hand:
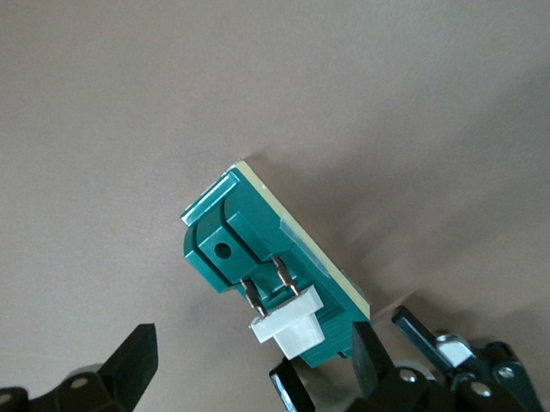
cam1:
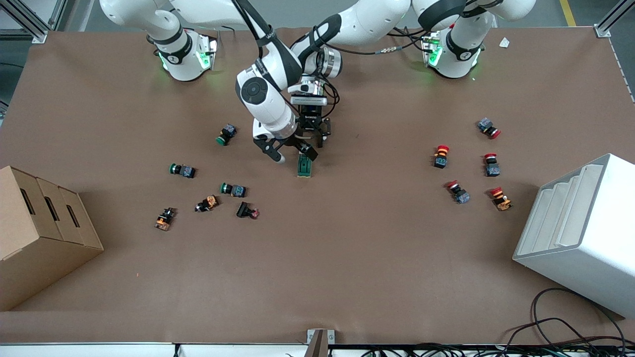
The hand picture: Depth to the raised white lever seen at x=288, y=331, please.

That's 16.4 centimetres.

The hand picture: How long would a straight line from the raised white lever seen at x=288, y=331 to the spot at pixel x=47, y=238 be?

Somewhere around 19.9 centimetres.

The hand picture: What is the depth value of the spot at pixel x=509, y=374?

I'd estimate 16.9 centimetres.

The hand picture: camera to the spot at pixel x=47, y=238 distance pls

I'd estimate 24.6 centimetres.

